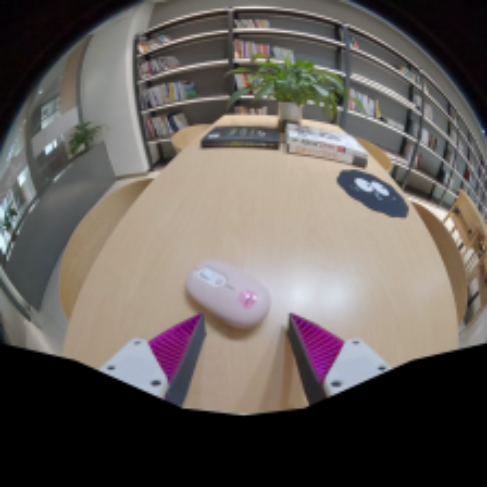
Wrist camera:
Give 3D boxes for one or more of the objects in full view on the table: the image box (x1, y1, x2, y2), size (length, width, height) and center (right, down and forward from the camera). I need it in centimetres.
- pink computer mouse: [187, 261, 272, 328], [9.7, 5.5, 3.4], [-1.9, 5.6, 20.6] cm

